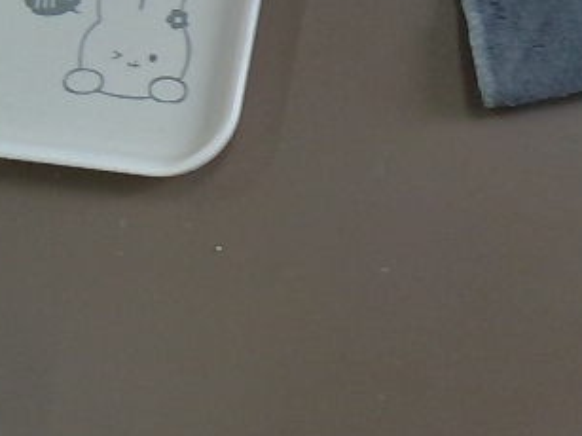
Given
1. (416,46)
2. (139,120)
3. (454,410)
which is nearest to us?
(454,410)

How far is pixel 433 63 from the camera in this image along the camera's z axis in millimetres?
382

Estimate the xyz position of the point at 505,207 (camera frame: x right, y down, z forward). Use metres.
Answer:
(0.090, -0.005, 0.364)

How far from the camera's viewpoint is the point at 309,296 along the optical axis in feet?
1.243

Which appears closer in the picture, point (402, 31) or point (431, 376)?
point (431, 376)

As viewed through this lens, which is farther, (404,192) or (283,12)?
(283,12)

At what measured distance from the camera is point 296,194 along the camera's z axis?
1.273ft

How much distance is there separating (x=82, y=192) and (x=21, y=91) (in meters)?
0.058

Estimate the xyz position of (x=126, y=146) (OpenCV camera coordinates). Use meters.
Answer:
(-0.074, -0.032, 0.411)

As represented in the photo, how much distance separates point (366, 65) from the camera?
1.279 feet

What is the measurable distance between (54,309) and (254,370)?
98mm

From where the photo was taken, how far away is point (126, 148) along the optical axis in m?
0.411

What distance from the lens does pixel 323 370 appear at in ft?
1.220

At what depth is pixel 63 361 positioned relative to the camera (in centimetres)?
40.3

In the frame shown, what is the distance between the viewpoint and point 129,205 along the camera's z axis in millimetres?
408

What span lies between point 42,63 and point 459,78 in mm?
195

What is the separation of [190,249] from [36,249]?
73 mm

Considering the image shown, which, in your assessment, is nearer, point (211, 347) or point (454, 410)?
point (454, 410)

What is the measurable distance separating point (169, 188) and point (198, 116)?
1.37 inches

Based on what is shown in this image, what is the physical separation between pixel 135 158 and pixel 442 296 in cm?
15.2

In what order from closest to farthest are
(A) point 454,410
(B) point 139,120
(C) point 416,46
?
1. (A) point 454,410
2. (C) point 416,46
3. (B) point 139,120

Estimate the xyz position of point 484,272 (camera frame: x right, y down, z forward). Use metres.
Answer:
(0.081, 0.023, 0.362)

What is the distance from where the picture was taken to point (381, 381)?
365mm
